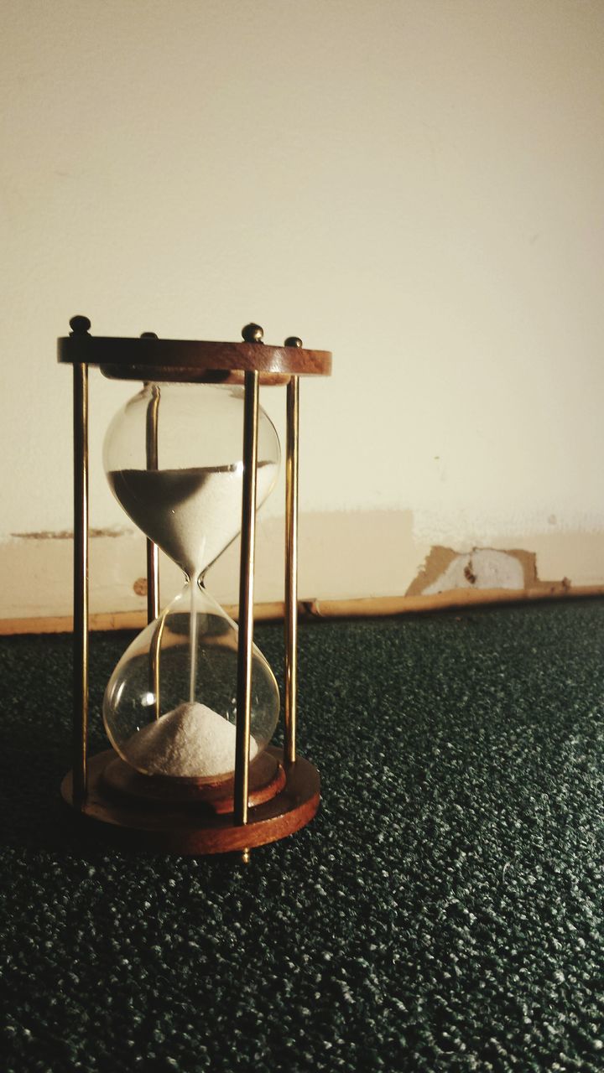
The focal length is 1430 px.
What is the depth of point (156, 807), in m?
0.455
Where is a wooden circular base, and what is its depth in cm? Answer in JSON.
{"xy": [197, 811], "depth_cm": 45.3}
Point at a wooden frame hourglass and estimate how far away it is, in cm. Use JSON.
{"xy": [191, 639], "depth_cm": 47.3}
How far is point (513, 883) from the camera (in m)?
0.433
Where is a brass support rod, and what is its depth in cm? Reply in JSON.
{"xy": [247, 598], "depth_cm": 43.9}
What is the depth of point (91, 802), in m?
0.458
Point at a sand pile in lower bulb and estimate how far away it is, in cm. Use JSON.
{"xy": [186, 743], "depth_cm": 46.6}
